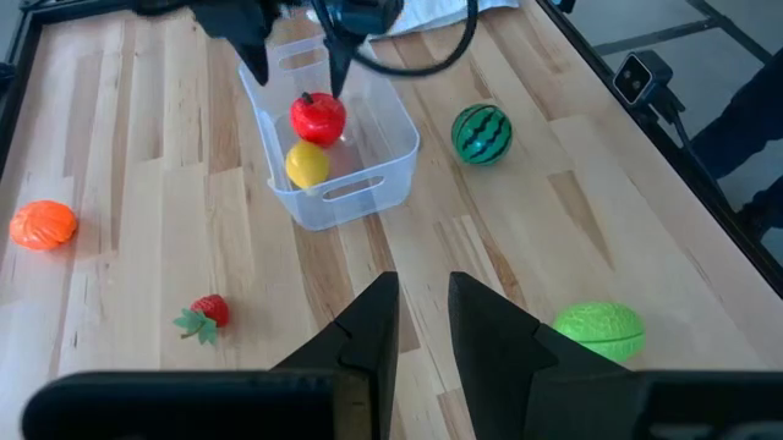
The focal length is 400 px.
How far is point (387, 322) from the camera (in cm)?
7.5
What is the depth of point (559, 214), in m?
0.398
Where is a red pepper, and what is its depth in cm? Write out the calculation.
Location: (316, 109)
Edges: (291, 107), (344, 127)
Size in pixels = √((344 − 291)² + (127 − 107)²) = 57 px
Real size ≈ 5.8 cm
Distance = focal length × real size / size in pixels = 400 × 5.8 / 57 = 40.7 cm
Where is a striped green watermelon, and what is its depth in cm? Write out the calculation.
Location: (482, 132)
Edges: (452, 134), (512, 134)
Size in pixels = 512 − 452 = 60 px
Real size ≈ 6.0 cm
Distance = focal length × real size / size in pixels = 400 × 6.0 / 60 = 40.0 cm
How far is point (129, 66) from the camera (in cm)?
54.8
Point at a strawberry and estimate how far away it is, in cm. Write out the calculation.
Location: (202, 318)
Edges: (193, 304), (216, 339)
Size in pixels = √((216 − 193)² + (339 − 304)²) = 42 px
Real size ≈ 3.6 cm
Distance = focal length × real size / size in pixels = 400 × 3.6 / 42 = 34.3 cm
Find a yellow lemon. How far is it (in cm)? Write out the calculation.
Location: (306, 159)
Edges: (292, 180), (322, 150)
Size in pixels = √((322 − 292)² + (180 − 150)²) = 42 px
Real size ≈ 4.3 cm
Distance = focal length × real size / size in pixels = 400 × 4.3 / 42 = 41.0 cm
